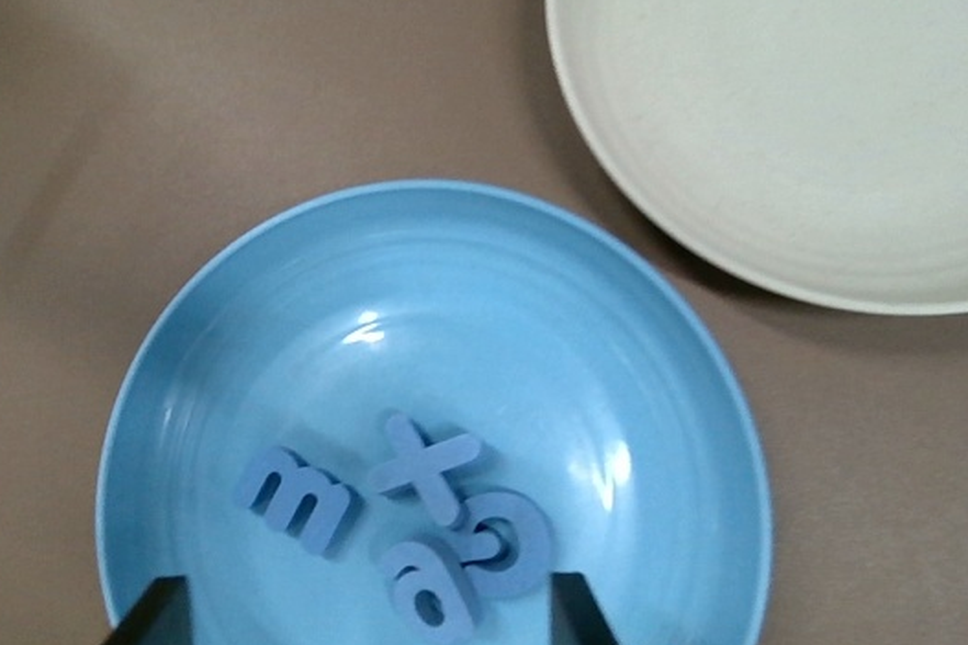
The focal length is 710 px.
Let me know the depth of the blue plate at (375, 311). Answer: 239 millimeters
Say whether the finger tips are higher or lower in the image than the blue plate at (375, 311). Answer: Lower
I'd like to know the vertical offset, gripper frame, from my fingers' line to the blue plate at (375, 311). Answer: Up: 58 millimeters
